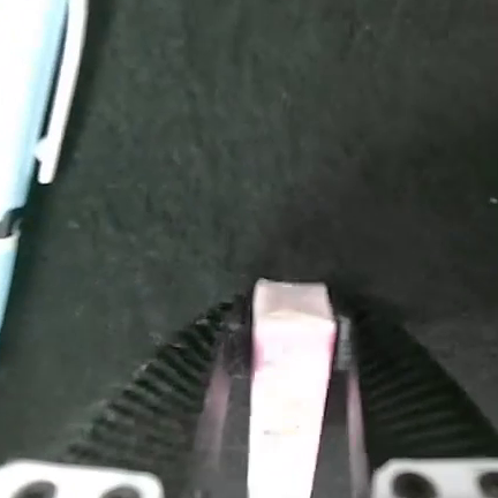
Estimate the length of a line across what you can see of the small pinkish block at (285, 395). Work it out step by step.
Real size: about 1.8 cm
Edge pixels: (251, 395), (325, 397)
Size in pixels = sqrt((325 - 251)^2 + (397 - 395)^2) = 74 px
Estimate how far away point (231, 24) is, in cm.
9.0
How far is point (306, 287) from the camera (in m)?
0.121
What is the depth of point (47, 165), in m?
0.109
